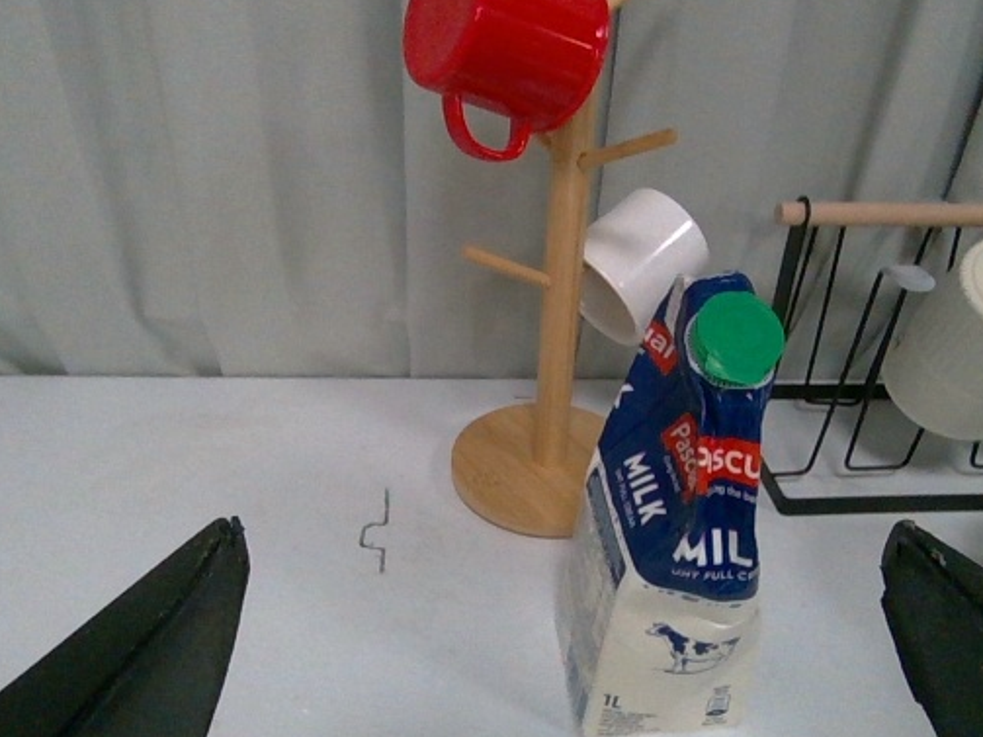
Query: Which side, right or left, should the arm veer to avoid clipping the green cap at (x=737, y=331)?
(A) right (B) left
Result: B
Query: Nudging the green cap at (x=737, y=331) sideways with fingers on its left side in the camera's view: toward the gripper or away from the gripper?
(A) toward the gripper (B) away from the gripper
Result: B
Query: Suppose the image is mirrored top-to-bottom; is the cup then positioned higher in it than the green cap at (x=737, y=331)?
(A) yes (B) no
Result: B
